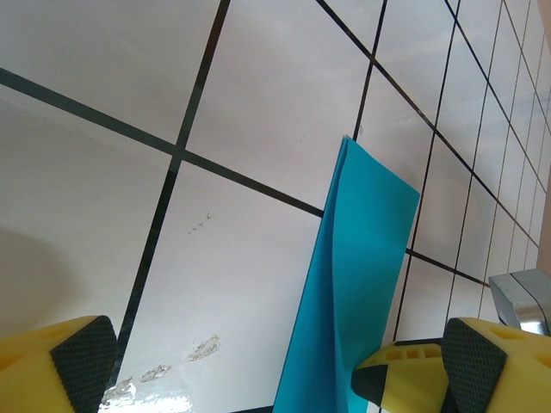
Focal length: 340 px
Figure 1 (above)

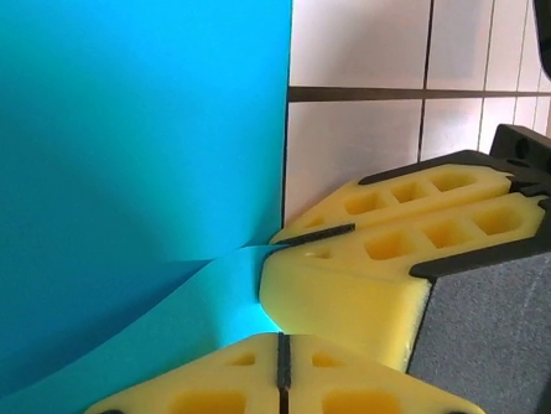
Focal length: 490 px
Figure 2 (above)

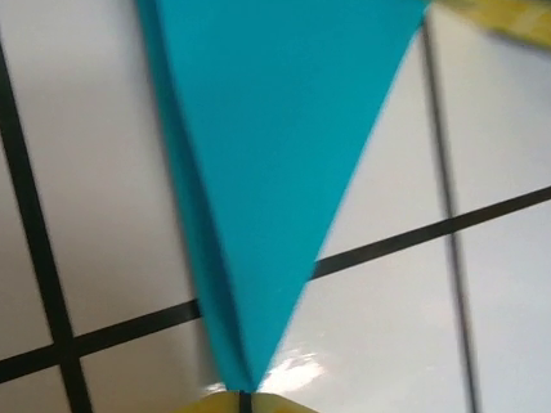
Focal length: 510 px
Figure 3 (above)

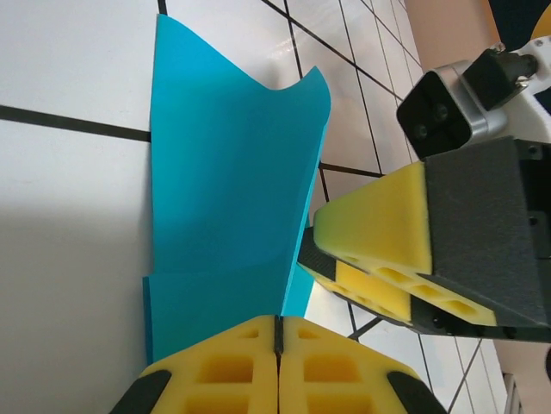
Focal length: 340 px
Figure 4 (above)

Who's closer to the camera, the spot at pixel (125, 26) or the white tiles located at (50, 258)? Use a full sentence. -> Between the spot at pixel (125, 26) and the white tiles located at (50, 258), the lens is nearest to the white tiles located at (50, 258).
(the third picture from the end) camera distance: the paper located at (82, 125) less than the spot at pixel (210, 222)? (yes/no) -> Yes
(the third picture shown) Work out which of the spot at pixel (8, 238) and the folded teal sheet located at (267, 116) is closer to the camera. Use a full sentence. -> Between the spot at pixel (8, 238) and the folded teal sheet located at (267, 116), the one more in the foreground is the spot at pixel (8, 238).
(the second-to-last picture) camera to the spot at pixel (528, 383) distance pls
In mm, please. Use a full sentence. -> Judging by eye, the spot at pixel (528, 383) is 156 millimeters from the camera.
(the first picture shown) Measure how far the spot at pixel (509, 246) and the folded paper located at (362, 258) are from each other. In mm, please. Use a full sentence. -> The actual distance between the spot at pixel (509, 246) and the folded paper located at (362, 258) is close to 367 millimeters.
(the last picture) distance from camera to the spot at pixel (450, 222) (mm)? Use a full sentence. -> Along the camera's viewing axis, the spot at pixel (450, 222) is 97 millimeters out.
